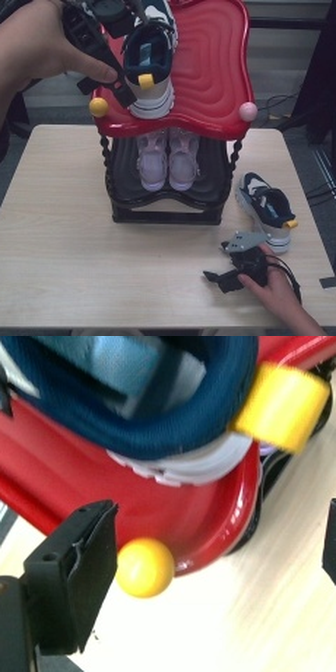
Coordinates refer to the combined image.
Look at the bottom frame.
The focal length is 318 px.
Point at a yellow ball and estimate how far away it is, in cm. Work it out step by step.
Position in the image: (145, 567)
Edges: (145, 538), (145, 598)
Apparent size = 598 − 538 = 60 px
Physical size ≈ 3.0 cm
Depth = focal length × physical size ÷ apparent size = 318 × 3.0 ÷ 60 = 15.9 cm
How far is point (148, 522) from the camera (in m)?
0.19
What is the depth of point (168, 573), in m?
0.16
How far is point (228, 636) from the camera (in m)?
0.48
